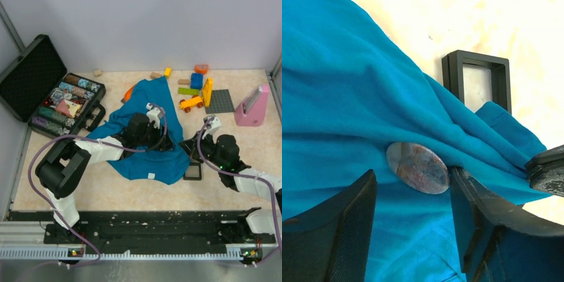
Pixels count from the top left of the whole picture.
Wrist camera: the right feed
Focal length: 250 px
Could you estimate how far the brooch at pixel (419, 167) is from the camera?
14.5 cm.
